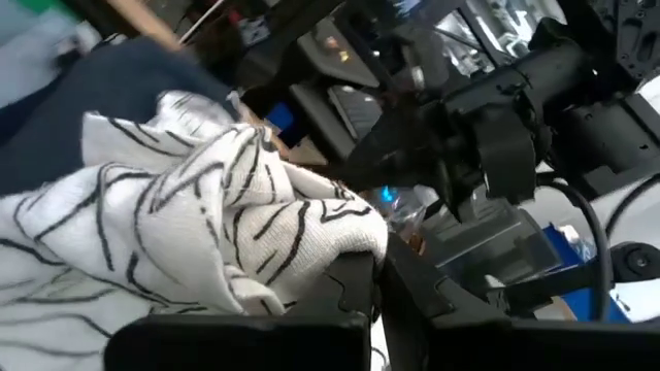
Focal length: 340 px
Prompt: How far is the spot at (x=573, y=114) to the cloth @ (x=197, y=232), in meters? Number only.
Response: 0.282

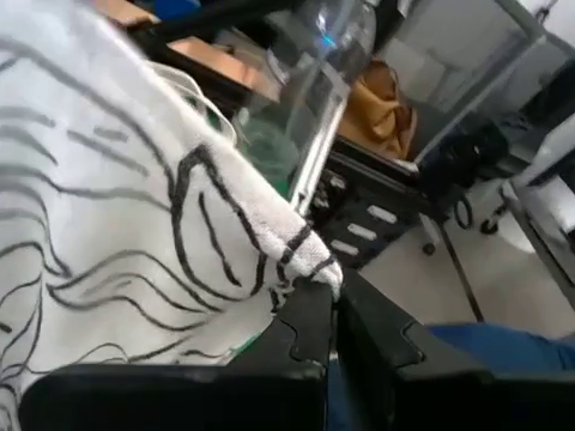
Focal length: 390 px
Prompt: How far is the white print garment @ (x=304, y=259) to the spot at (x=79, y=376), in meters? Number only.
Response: 0.069

